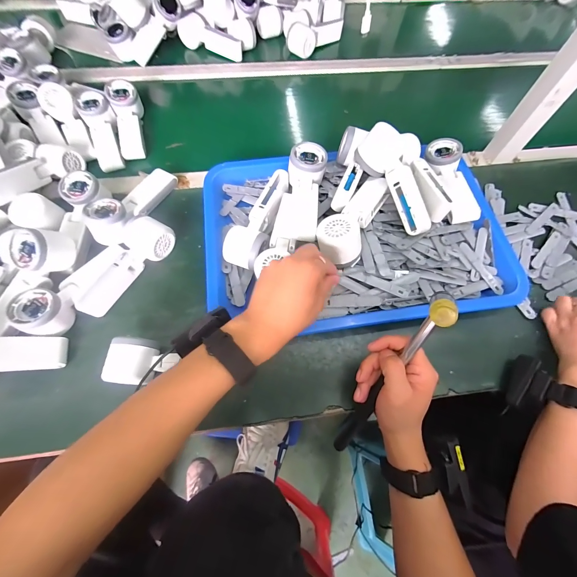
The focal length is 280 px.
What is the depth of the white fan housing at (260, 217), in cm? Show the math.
Endpoints: (285, 170), (232, 264)
Physical span ≈ 16.8 cm
Span in pixels = √((285 − 232)² + (264 − 170)²) = 108 px
Depth = focal length × physical span / span in pixels = 280 × 16.8 / 108 = 43.6 cm
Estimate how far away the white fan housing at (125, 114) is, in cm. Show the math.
Endpoints: (118, 79), (140, 159)
Physical span ≈ 16.3 cm
Span in pixels = √((140 − 118)² + (159 − 79)²) = 83 px
Depth = focal length × physical span / span in pixels = 280 × 16.3 / 83 = 55.0 cm
